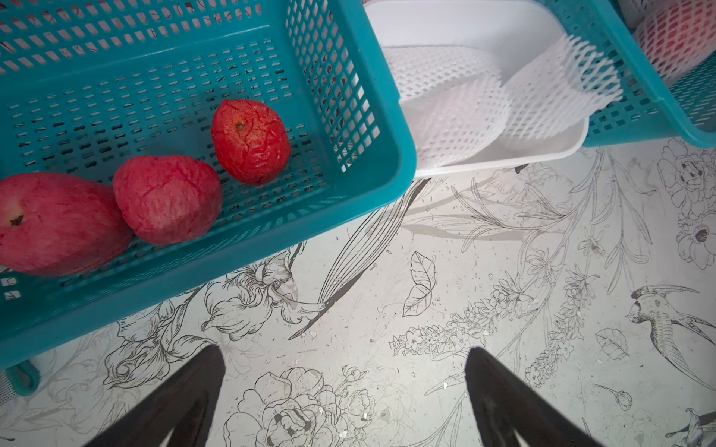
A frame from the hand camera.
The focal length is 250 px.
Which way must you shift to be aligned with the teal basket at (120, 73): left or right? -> The answer is left.
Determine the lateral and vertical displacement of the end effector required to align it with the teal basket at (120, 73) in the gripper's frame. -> Go 22.4 cm to the left and 9.7 cm up.
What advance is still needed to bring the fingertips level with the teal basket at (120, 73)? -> Around 22.2 cm to go.
